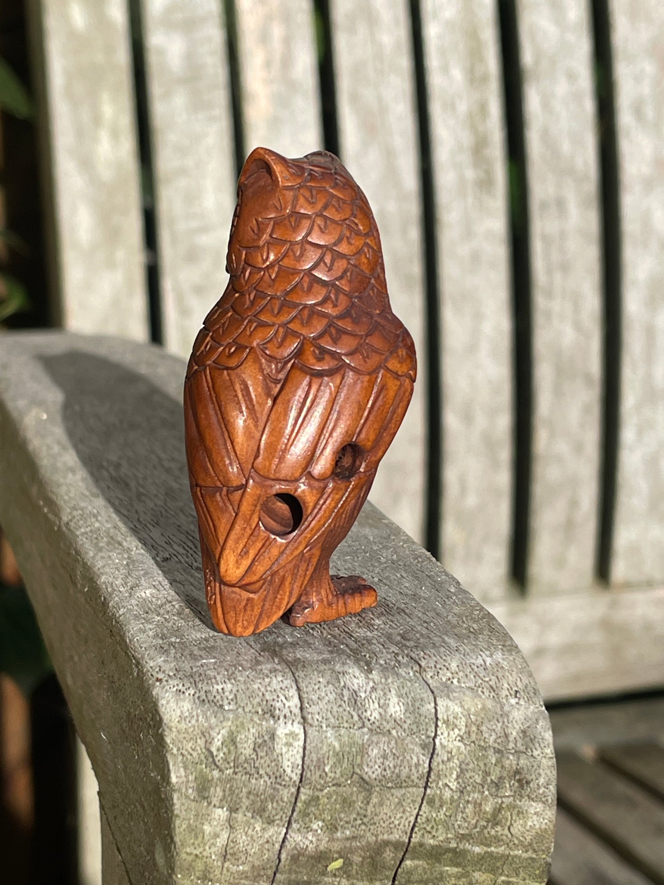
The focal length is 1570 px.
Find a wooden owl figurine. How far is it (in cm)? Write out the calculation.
Position in the image: (294, 396)
Edges: (262, 629), (315, 155)
Span in pixels = √((315 − 262)² + (629 − 155)²) = 477 px
True span ≈ 5.8 cm
Distance from the camera = focal length × true span ÷ span in pixels = 1570 × 5.8 ÷ 477 = 19.1 cm
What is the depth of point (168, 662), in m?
0.182
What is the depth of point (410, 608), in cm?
20.2
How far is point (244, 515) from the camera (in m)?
0.189
